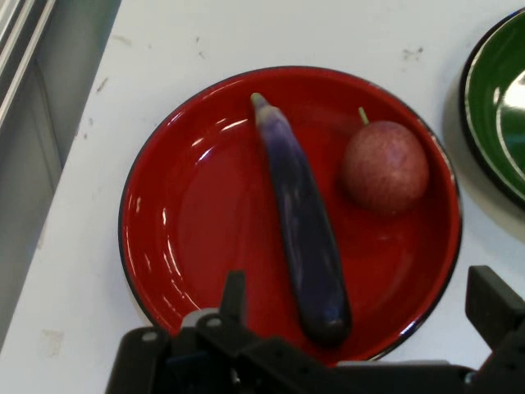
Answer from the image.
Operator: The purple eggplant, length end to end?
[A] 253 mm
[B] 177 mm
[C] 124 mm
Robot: B
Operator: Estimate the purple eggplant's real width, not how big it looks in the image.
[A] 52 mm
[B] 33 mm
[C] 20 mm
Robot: B
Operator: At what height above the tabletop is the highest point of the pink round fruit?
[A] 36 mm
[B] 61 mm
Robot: B
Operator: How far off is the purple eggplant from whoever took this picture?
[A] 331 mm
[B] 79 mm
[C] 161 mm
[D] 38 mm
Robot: A
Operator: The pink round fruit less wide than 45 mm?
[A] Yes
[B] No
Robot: B
